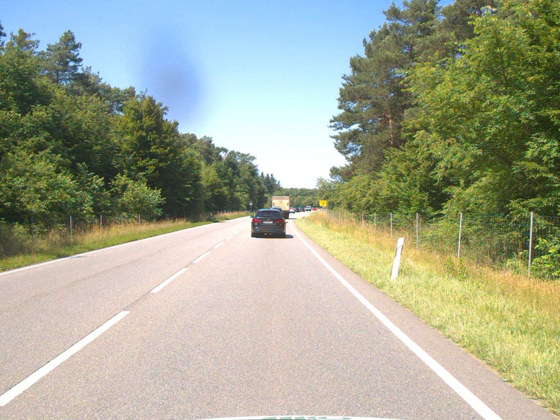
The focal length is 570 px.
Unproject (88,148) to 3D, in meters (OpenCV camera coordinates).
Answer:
(-16.76, -5.14, 49.40)

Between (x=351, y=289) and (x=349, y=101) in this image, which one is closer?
(x=351, y=289)

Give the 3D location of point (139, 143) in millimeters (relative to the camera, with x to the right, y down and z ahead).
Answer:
(-14272, -6461, 57480)

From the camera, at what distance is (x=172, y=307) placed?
8.68 meters

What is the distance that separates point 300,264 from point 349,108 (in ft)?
161

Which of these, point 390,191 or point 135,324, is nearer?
point 135,324

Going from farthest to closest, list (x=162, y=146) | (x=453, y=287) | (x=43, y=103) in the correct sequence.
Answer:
(x=162, y=146) → (x=43, y=103) → (x=453, y=287)

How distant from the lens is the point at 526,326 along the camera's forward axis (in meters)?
7.19

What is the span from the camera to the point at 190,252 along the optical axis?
1943cm

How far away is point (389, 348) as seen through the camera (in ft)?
20.9

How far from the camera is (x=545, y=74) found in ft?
48.9

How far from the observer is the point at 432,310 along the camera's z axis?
8260 mm

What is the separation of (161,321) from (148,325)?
0.26m

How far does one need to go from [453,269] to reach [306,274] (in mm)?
3340

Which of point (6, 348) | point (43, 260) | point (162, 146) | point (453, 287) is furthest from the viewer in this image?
point (162, 146)

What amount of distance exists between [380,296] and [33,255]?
12.5 metres

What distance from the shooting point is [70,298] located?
9.51 metres

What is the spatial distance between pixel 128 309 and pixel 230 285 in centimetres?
305

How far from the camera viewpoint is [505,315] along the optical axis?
782 cm

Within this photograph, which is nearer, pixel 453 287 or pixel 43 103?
pixel 453 287

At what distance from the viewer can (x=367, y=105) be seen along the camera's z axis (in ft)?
192

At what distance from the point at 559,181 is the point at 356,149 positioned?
47.8 metres

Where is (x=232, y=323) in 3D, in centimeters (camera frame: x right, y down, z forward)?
(-63, 144, 753)
